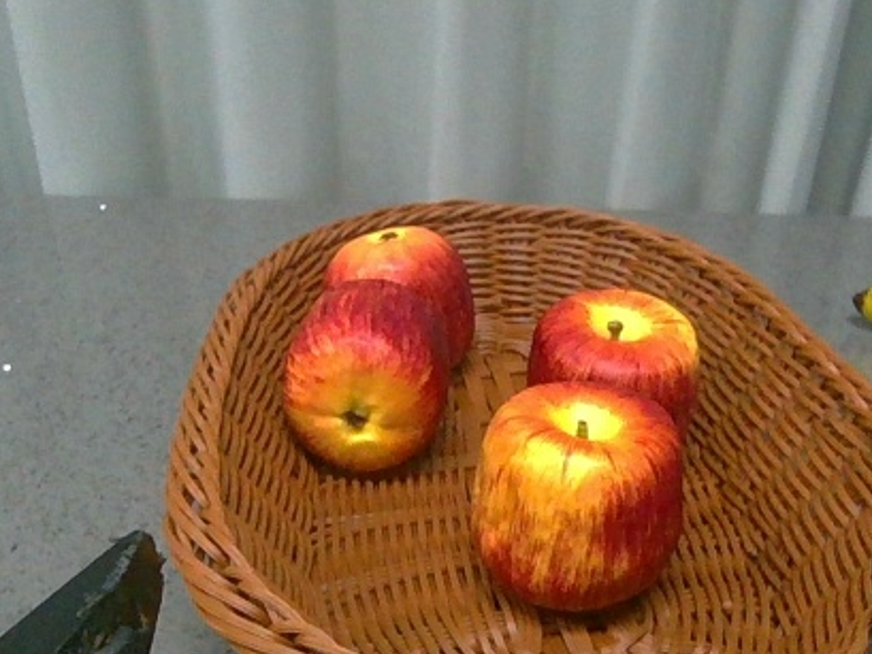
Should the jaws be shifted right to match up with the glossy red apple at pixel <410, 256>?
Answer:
No
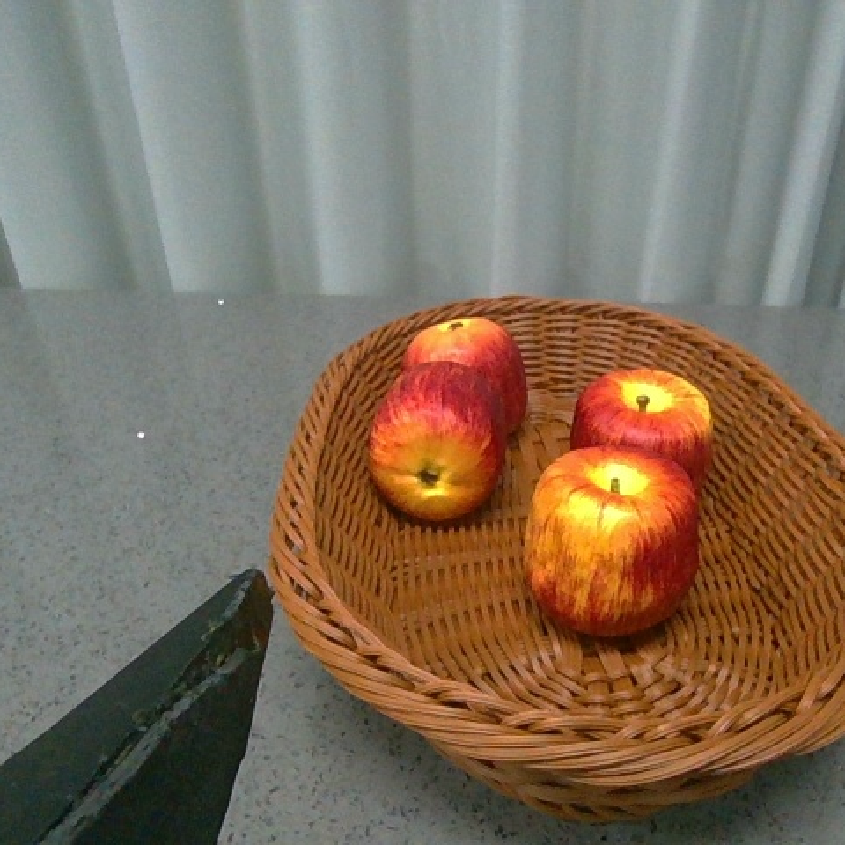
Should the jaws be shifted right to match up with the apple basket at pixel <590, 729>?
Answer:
Yes
